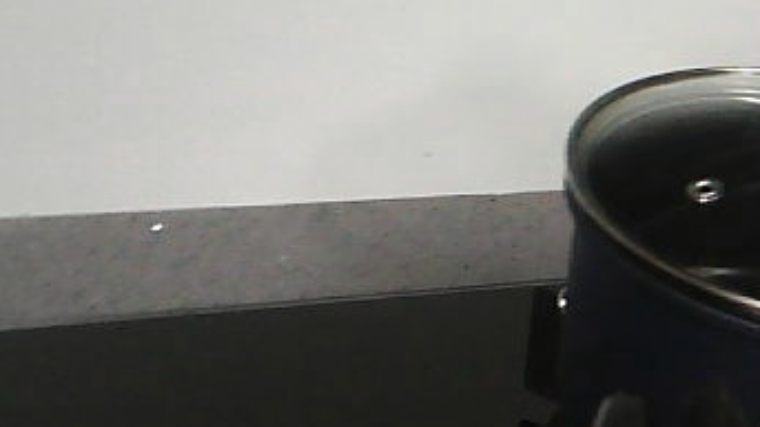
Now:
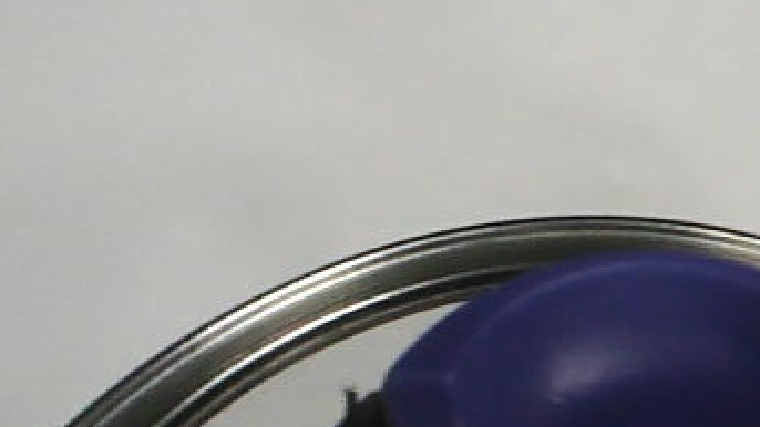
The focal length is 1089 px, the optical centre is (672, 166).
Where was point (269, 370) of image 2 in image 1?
moved
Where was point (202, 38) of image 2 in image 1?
out of view
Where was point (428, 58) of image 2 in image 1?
out of view
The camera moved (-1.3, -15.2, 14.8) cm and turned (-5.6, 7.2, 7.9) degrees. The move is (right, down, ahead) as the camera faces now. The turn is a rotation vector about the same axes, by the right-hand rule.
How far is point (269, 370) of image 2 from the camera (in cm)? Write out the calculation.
Match in image 1: it moved, so can't triangulate
Estimated depth ≈ 17.2 cm
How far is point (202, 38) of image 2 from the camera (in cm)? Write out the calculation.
Match in image 1: out of view, so can't triangulate
Estimated depth ≈ 34.2 cm
